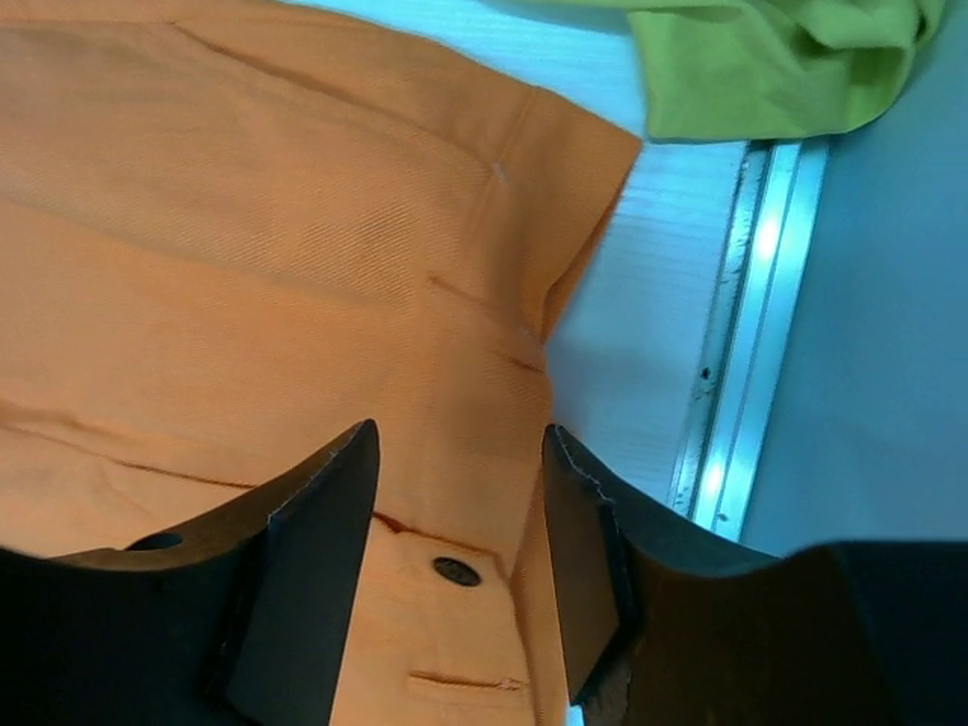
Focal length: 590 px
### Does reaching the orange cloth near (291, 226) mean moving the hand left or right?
My answer: left.

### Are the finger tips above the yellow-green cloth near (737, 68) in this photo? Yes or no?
No.

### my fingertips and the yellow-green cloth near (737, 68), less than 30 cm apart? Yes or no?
Yes.

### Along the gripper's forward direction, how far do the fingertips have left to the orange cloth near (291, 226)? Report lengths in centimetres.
7.8 cm from the fingertips.

